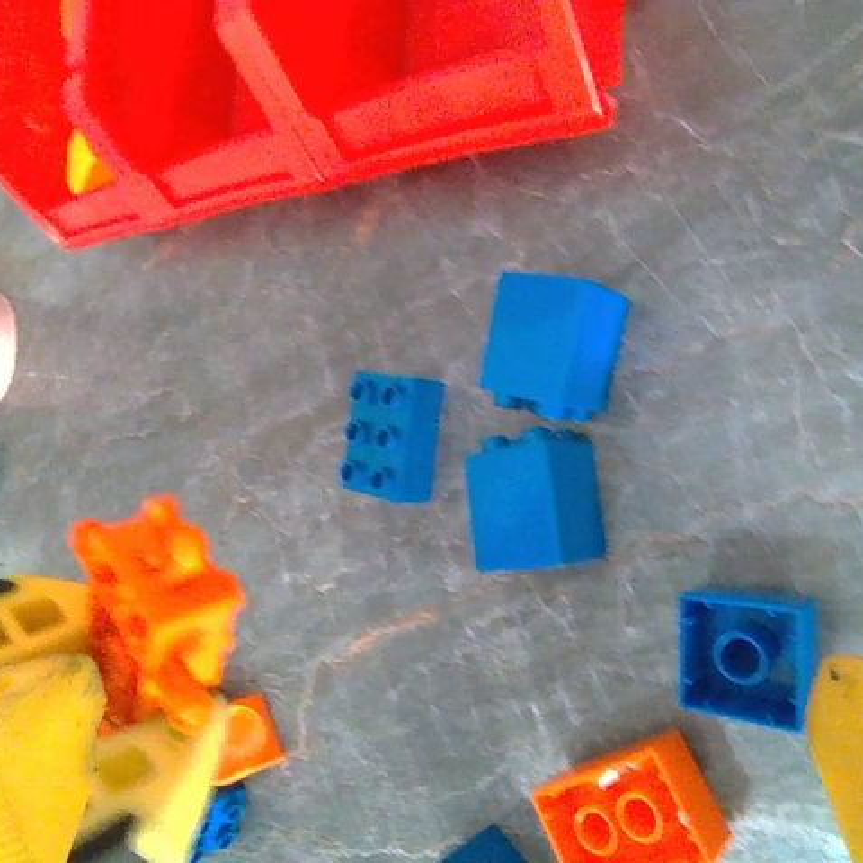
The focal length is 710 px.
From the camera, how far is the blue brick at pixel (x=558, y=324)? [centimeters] Maybe 21.2 centimeters.
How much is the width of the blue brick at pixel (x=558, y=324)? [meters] Approximately 0.042 meters.
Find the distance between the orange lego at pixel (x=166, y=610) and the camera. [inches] Maybe 5.9 inches.
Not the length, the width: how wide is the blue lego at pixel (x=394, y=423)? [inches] 1.4 inches
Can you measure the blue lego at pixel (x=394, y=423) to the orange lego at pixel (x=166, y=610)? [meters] Approximately 0.131 meters.
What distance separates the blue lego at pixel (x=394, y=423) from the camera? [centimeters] Roughly 26.8 centimeters.
